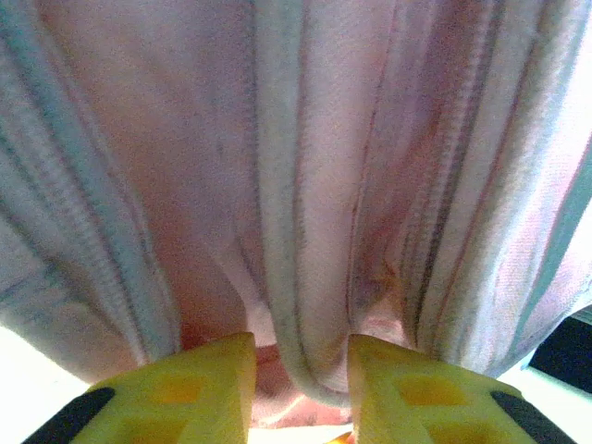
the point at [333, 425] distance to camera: 133 mm
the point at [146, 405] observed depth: 60 mm
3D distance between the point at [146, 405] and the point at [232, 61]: 61 mm
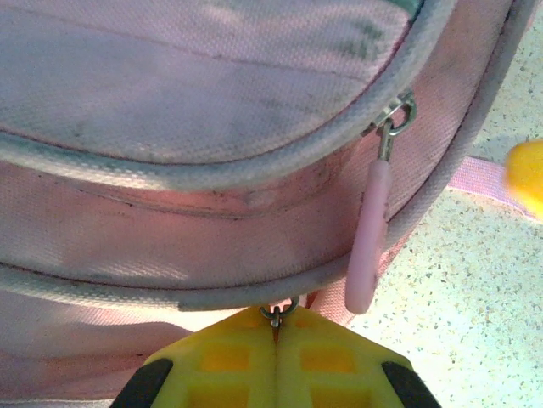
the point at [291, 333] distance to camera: 74 mm
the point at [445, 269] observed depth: 222 mm
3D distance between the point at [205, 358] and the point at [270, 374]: 15 mm
